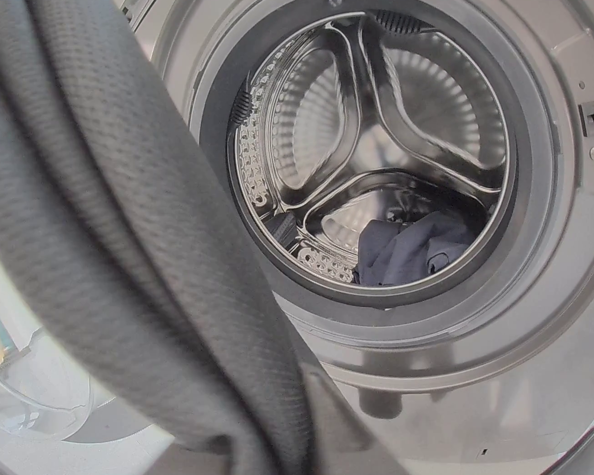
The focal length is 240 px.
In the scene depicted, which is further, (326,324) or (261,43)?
(326,324)

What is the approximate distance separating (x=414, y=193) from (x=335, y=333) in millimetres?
326

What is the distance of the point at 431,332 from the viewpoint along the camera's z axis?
7.47 inches

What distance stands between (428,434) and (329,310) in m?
0.236

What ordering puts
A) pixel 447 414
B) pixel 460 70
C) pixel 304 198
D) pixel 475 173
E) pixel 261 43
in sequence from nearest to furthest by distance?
pixel 261 43
pixel 447 414
pixel 460 70
pixel 475 173
pixel 304 198

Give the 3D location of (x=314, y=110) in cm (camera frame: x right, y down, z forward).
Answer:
(4.0, -25.4, 44.0)

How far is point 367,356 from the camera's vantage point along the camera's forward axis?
24.3 centimetres

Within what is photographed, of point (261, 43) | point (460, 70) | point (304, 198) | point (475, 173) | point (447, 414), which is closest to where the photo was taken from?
point (261, 43)

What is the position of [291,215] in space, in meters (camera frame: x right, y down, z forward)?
(-0.012, -0.052, 0.546)

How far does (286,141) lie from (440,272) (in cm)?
40.1

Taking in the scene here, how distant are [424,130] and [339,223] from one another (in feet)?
0.836

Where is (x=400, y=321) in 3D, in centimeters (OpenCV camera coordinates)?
(10.3, 8.1, 21.6)

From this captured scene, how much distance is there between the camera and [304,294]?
286mm

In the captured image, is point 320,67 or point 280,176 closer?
point 320,67

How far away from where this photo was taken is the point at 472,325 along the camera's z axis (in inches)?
6.79

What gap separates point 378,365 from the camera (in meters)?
0.241

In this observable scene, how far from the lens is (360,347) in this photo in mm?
241

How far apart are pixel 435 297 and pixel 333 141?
0.331m

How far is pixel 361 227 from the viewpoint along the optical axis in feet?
1.678

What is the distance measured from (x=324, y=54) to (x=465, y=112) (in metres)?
0.276

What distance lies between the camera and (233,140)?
26.4 cm

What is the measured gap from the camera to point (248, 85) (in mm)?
222

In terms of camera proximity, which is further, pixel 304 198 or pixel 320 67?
pixel 304 198
